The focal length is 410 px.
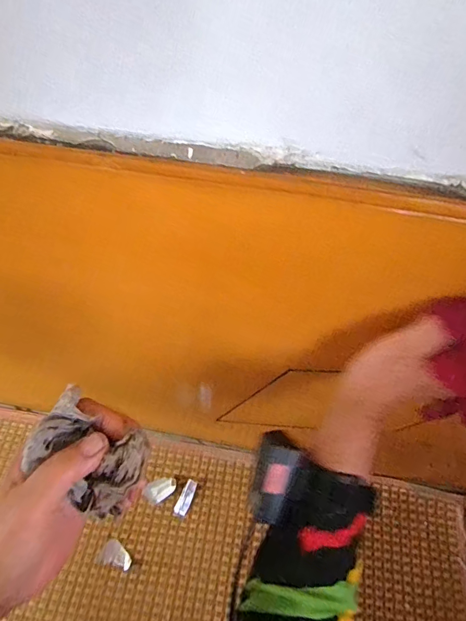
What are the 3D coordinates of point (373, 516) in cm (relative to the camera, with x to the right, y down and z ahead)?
(22.4, 32.8, 65.6)

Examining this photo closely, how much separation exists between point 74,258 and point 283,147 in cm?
83.5

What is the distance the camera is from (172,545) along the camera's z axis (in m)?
0.62

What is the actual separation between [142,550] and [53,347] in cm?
59.3

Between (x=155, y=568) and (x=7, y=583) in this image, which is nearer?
(x=7, y=583)

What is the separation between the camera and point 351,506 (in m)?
0.33

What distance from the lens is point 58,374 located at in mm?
1058

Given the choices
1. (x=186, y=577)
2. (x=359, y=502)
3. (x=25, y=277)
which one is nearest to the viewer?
(x=359, y=502)

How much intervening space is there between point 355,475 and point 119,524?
456 millimetres

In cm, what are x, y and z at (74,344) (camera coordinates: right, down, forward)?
(-39.9, 8.5, 103.5)

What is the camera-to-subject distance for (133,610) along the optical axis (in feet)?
1.91

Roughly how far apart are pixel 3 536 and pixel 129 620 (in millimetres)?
469

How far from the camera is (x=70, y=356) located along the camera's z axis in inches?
41.66

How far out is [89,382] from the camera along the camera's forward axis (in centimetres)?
109.8

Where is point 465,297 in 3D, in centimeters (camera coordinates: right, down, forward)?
(15.8, -0.9, 27.8)

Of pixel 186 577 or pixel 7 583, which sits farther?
pixel 186 577

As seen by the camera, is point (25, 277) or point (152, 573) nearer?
point (152, 573)

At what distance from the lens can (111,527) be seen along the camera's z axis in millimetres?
632

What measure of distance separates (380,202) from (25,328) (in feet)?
3.25

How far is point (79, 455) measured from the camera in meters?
0.24

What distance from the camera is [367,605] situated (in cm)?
59.7

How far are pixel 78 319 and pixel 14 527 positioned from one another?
2.768ft

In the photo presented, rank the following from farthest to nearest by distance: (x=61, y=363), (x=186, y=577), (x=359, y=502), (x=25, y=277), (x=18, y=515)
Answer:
(x=61, y=363) > (x=25, y=277) > (x=186, y=577) > (x=359, y=502) > (x=18, y=515)
